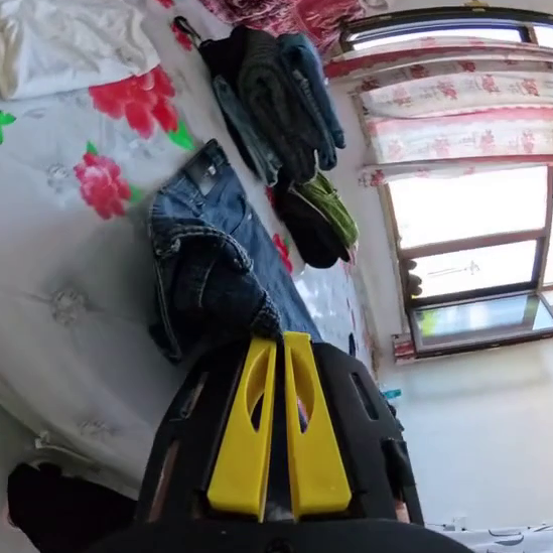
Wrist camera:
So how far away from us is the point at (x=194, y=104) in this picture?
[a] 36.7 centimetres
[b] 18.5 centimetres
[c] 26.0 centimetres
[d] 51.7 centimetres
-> d
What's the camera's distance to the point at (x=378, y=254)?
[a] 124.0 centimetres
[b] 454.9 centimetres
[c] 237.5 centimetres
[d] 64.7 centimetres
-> c
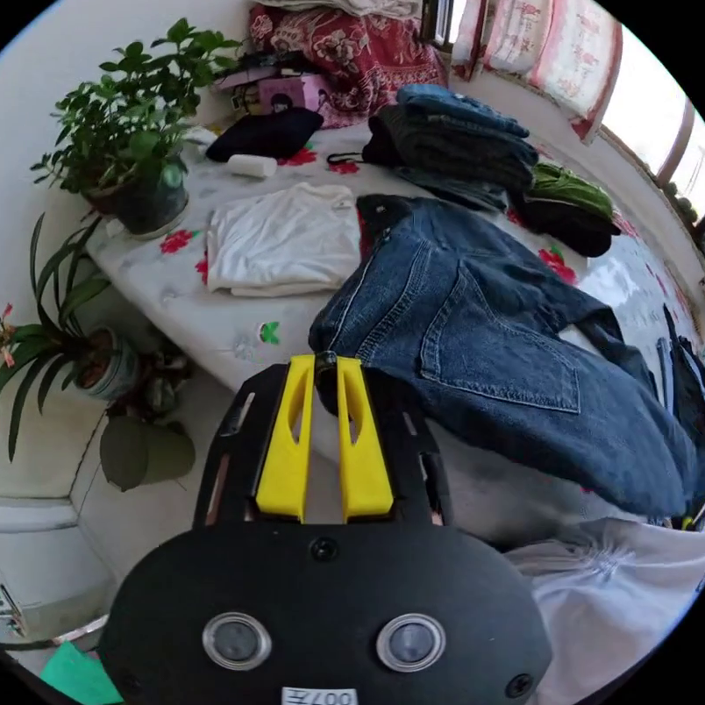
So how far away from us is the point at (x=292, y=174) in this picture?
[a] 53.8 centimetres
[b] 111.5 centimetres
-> a
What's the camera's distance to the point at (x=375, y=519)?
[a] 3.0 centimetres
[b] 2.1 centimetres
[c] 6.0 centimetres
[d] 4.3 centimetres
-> c
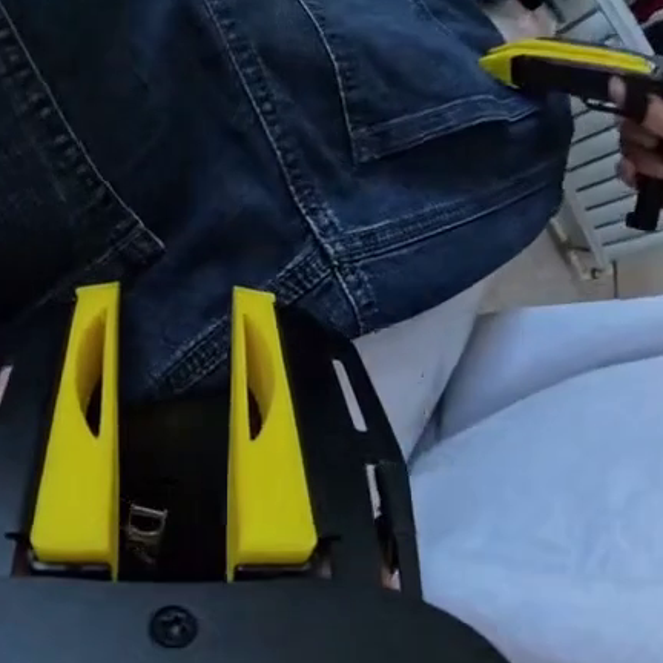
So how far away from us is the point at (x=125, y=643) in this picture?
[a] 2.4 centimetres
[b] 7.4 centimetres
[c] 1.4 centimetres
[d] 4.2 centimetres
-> d
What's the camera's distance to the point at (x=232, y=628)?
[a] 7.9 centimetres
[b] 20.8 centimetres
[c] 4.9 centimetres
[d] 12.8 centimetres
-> c
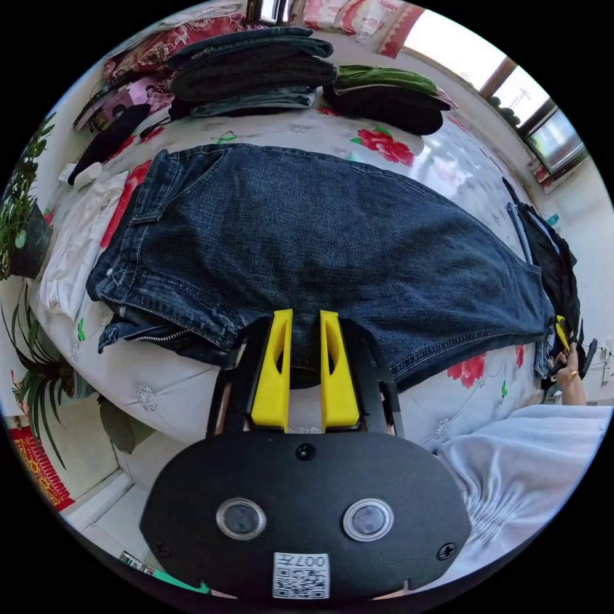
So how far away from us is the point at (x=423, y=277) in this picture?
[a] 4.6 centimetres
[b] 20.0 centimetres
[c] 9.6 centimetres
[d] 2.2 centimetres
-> b
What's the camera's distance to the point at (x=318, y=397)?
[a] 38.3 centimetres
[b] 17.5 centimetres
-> b
